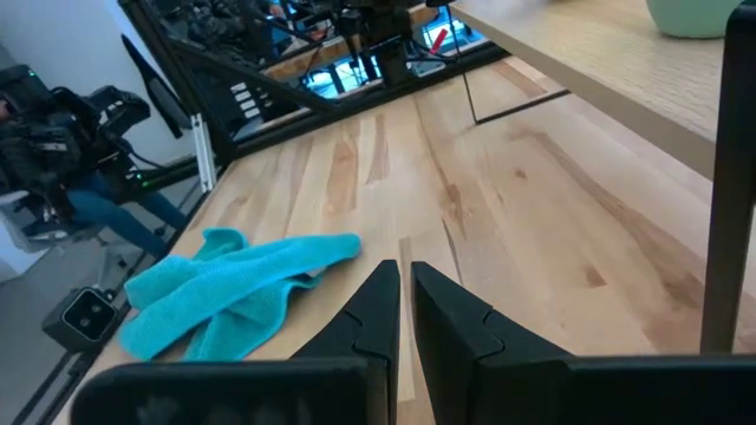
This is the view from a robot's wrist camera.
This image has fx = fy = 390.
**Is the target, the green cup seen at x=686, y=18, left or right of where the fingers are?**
right

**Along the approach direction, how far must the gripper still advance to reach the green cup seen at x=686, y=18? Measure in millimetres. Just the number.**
57

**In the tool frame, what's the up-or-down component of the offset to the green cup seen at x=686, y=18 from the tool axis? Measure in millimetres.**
73 up

